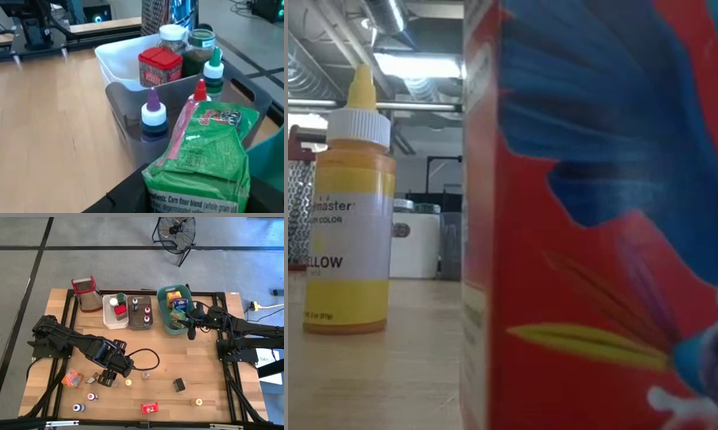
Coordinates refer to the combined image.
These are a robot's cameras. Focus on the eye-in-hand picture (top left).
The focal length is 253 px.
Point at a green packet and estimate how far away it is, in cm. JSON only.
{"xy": [202, 162], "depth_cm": 8.6}
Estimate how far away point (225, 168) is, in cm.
8.4
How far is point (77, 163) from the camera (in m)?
0.350
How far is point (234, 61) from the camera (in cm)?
243.7
